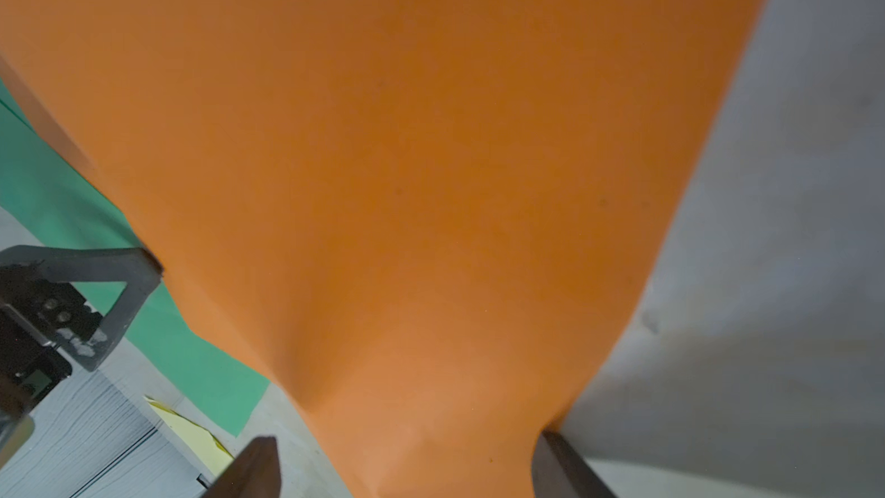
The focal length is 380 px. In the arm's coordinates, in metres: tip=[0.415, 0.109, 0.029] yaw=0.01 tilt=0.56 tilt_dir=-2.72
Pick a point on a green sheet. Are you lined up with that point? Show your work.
Green sheet: pixel (41, 188)
Spot straight below the gripper: (437, 393)
Error right in the picture ~ -0.262 m
Error up in the picture ~ -0.025 m (as if seen from straight overhead; perspective puts the point's pixel above the landing spot)
Picture right, in the arm's axes = (cos(yaw), sin(yaw)) = (cos(0.01), sin(0.01)) = (1.000, 0.010)
Picture up, in the arm's axes = (-sin(yaw), cos(yaw)) = (-0.010, 1.000)
Move = error right * picture right + error up * picture up = -0.262 * (1.000, 0.010) + (-0.025) * (-0.010, 1.000) = (-0.262, -0.028) m
New position = tip + move = (0.415, 0.109) + (-0.262, -0.028) = (0.153, 0.081) m
Distance to move = sqrt((-0.262)**2 + (-0.028)**2) = 0.263 m
Lined up (within 0.02 m)? 0.263 >= 0.02, so no
